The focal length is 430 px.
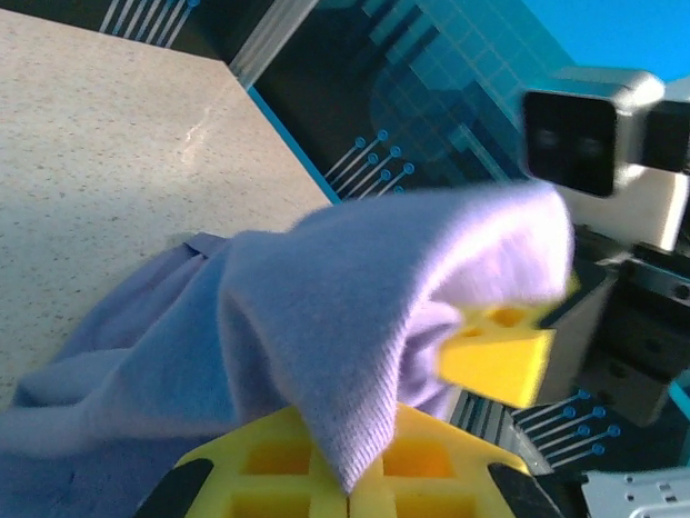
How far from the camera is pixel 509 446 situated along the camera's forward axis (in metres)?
0.680

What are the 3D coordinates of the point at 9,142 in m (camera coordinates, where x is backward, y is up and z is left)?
(-0.374, 0.102, 0.295)

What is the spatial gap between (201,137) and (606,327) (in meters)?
0.543

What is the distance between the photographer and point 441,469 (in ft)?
0.225

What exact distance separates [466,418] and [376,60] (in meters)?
0.587

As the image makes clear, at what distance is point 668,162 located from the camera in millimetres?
150

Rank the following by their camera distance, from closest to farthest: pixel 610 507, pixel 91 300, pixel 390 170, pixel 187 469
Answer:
pixel 187 469, pixel 91 300, pixel 610 507, pixel 390 170

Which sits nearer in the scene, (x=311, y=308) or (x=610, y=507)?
(x=311, y=308)

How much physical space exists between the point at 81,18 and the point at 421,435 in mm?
657

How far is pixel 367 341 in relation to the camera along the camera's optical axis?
68mm

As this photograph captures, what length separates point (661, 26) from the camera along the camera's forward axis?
1.782 feet

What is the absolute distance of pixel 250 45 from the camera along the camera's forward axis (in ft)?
2.518

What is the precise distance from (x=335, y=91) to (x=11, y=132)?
19.77 inches

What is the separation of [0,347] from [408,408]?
0.315m

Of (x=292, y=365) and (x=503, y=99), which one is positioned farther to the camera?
(x=503, y=99)

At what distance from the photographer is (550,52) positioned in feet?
1.974

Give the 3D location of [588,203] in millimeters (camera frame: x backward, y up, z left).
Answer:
(-187, 24, -106)

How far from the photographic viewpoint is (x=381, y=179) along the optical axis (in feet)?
2.478

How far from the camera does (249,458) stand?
0.067m

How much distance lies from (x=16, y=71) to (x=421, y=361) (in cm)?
50.3

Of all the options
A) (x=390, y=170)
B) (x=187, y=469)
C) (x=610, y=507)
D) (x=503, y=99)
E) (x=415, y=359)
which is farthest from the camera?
(x=390, y=170)

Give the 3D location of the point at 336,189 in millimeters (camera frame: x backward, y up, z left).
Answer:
(-798, 128, 16)

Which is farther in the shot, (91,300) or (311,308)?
(91,300)
